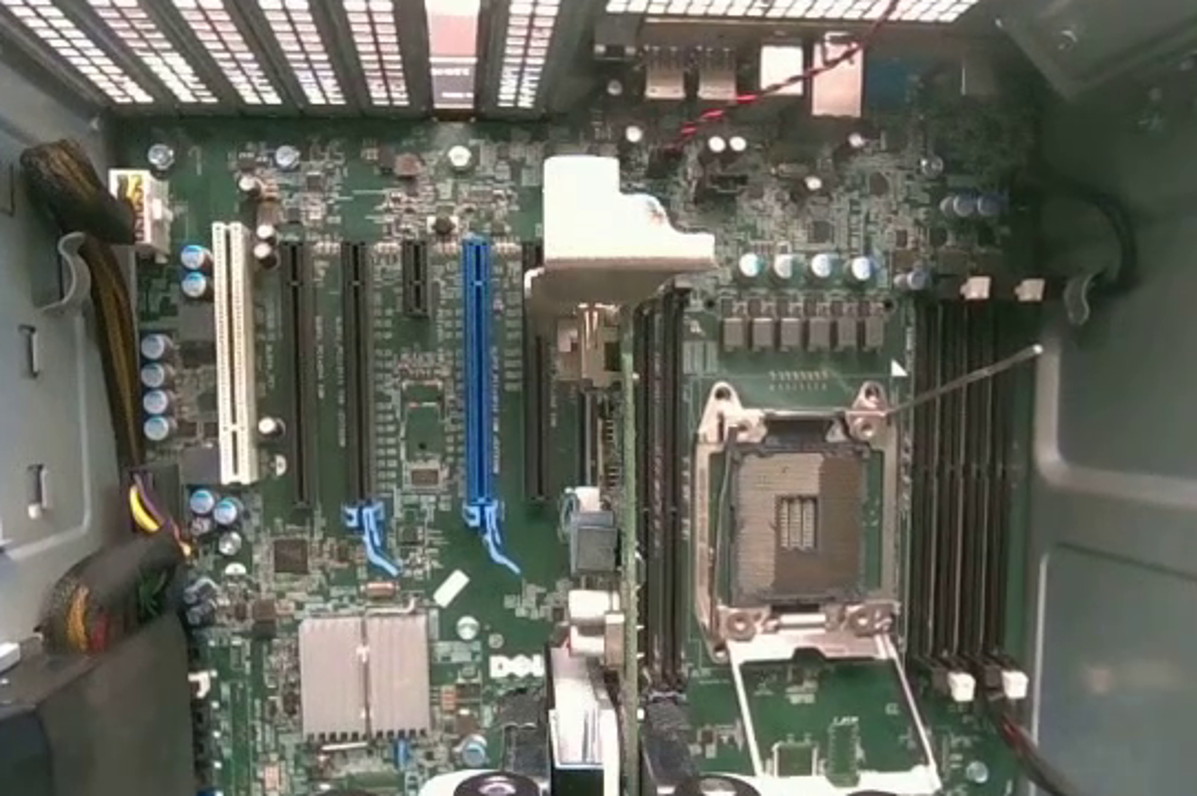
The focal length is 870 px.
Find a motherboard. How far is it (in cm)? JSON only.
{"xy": [392, 436], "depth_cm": 30.5}
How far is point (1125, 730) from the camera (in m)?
0.283
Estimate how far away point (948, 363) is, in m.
0.318
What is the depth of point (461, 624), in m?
0.311
